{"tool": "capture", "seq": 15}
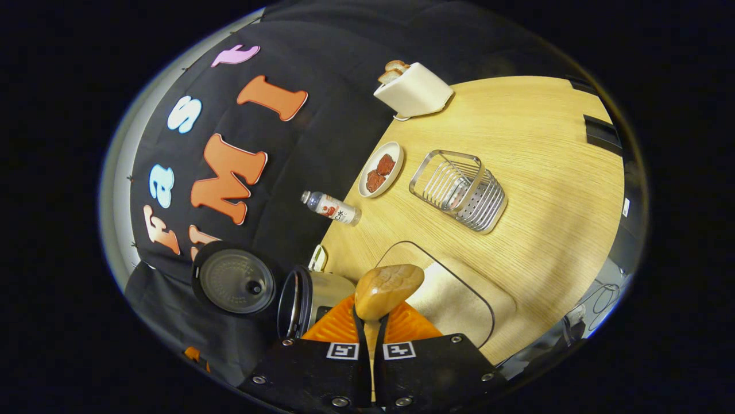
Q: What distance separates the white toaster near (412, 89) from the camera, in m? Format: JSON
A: {"value_m": 0.369}
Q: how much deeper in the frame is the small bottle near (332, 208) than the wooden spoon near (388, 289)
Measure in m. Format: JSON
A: {"value_m": 0.450}
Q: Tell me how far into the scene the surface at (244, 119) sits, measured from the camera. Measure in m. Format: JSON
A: {"value_m": 0.526}
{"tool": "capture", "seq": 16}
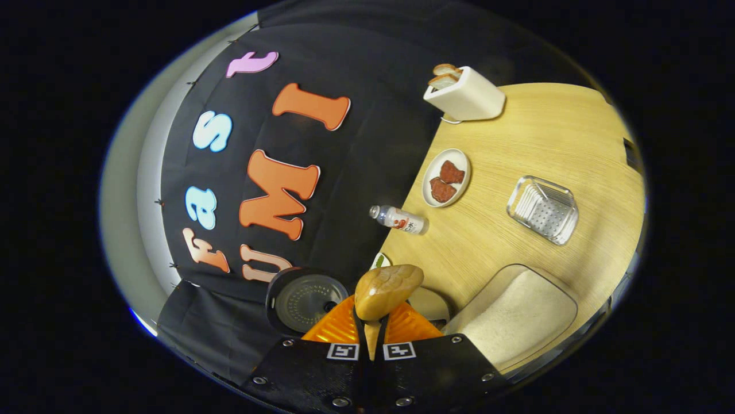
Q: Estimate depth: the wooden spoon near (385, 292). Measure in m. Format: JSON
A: {"value_m": 0.092}
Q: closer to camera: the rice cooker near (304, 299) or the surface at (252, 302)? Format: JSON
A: {"value": "rice cooker near (304, 299)"}
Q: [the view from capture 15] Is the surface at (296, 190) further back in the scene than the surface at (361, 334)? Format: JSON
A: {"value": true}
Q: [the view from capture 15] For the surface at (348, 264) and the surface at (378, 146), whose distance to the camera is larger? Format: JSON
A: {"value": "surface at (378, 146)"}
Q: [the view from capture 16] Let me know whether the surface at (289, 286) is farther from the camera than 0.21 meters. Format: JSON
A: {"value": true}
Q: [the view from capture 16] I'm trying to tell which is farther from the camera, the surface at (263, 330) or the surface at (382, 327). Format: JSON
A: {"value": "surface at (263, 330)"}
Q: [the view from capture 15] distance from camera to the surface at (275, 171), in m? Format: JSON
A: {"value_m": 0.675}
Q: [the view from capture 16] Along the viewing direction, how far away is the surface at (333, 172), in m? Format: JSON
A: {"value_m": 0.713}
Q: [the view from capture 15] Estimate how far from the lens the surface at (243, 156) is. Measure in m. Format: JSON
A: {"value_m": 0.588}
